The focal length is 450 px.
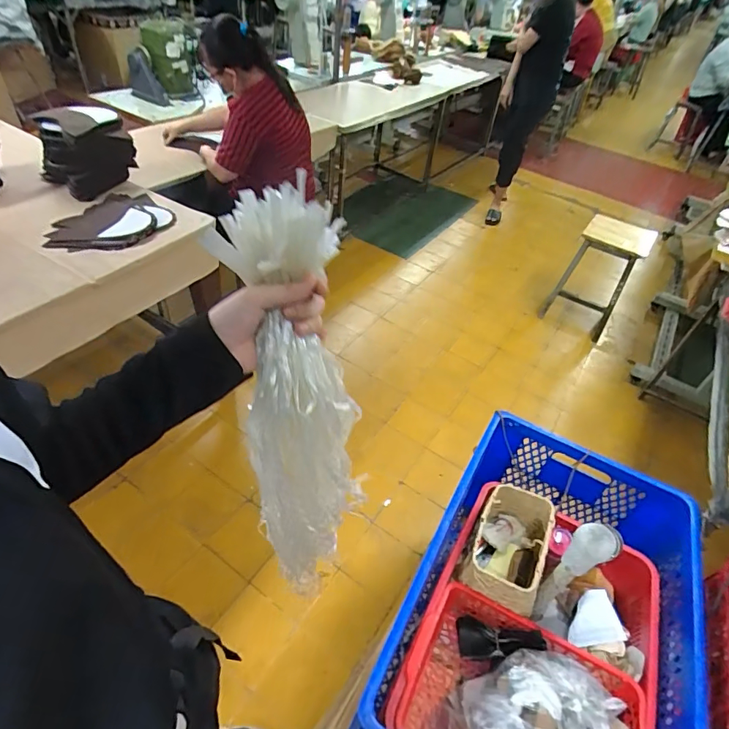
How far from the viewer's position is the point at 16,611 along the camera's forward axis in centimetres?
21.7

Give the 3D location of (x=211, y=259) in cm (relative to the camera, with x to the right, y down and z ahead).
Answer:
(-45.5, -31.2, 133.6)

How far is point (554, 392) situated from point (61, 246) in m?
1.968

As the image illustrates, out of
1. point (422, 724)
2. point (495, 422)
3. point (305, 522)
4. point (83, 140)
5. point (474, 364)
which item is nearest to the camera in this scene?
point (305, 522)

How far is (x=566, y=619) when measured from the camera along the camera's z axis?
1.018 meters

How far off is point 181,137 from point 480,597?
6.199 feet

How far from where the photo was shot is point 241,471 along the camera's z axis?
1.637 meters

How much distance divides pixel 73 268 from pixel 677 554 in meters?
1.628

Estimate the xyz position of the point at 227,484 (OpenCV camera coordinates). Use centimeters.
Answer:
(-49.3, 43.2, 161.4)

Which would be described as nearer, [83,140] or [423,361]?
[83,140]

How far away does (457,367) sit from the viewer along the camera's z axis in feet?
6.903

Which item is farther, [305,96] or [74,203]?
[305,96]

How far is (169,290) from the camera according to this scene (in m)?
1.291

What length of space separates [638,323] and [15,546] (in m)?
2.742

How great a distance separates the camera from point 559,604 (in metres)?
1.045

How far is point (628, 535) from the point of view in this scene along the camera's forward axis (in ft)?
3.680

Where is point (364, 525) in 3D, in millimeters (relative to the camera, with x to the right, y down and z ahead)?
(-1, 550, 1539)

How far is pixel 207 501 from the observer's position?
1581 mm

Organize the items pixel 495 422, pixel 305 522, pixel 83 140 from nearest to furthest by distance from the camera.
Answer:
pixel 305 522 → pixel 495 422 → pixel 83 140

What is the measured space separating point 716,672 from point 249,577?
1.178 meters

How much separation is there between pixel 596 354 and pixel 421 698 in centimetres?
184.7

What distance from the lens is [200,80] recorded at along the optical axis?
2.192 meters

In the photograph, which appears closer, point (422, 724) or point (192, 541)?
point (422, 724)
